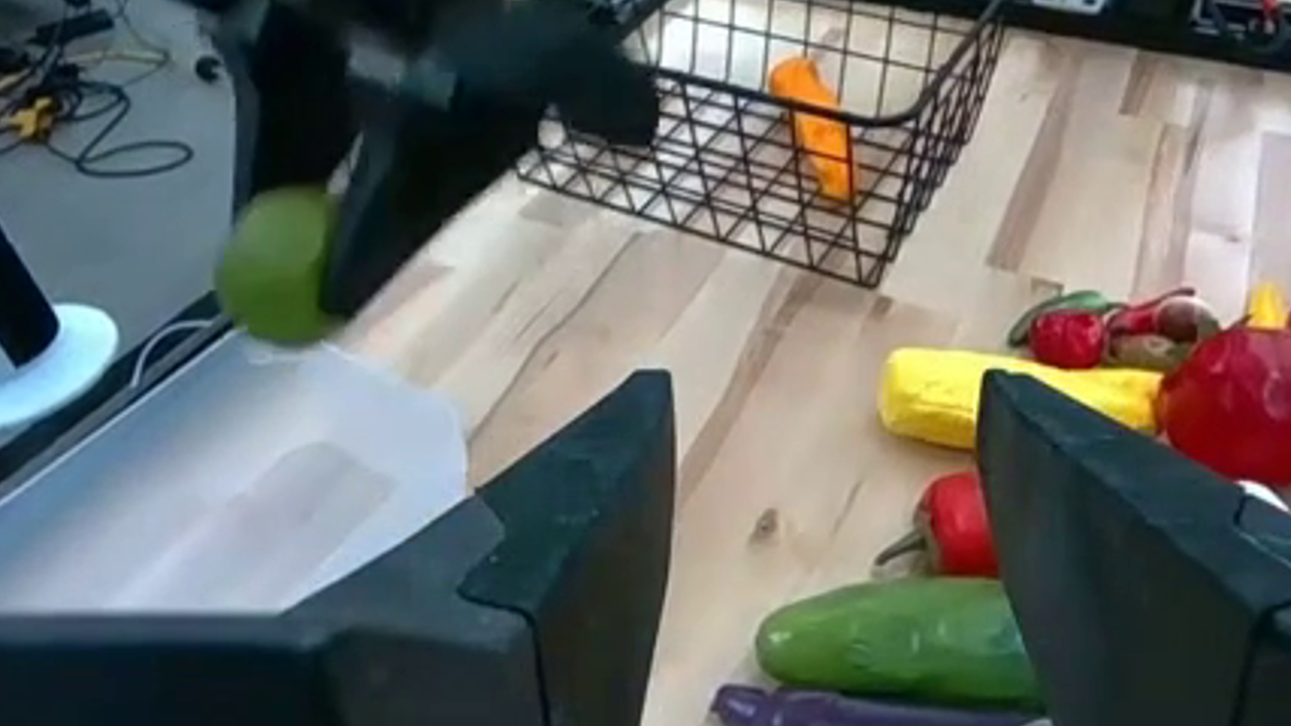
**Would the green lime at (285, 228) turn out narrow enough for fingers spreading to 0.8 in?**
no

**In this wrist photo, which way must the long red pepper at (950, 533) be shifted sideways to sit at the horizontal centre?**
left

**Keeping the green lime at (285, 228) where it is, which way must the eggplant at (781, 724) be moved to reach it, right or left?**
left

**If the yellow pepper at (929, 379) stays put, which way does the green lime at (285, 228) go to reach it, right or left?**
right

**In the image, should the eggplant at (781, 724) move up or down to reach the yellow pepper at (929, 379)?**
up

